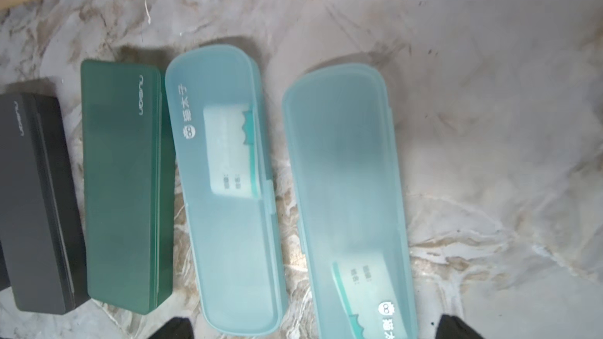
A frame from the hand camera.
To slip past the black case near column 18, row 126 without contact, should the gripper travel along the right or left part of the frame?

Right

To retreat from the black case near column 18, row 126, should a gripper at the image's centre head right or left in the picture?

Right

